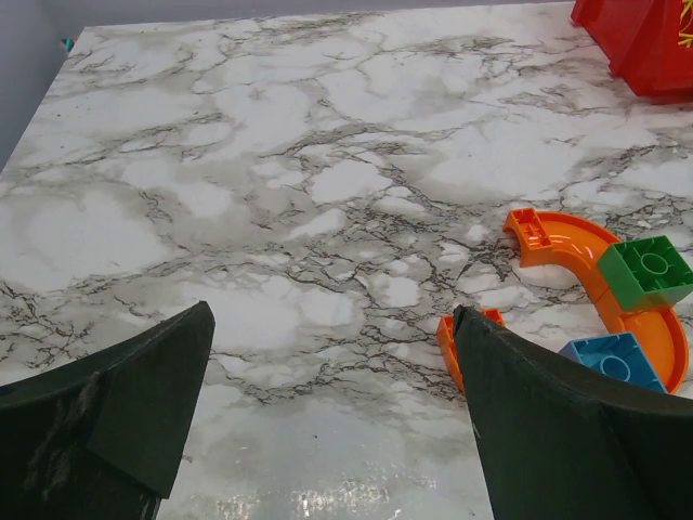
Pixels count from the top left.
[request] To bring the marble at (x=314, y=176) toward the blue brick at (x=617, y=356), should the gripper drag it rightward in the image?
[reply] Yes
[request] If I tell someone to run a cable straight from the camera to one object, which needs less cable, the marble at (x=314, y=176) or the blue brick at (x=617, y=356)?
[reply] The blue brick
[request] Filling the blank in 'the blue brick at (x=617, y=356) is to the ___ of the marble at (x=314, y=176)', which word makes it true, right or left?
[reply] Right
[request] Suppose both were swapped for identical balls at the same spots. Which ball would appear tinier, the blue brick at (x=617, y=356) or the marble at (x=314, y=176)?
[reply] The marble
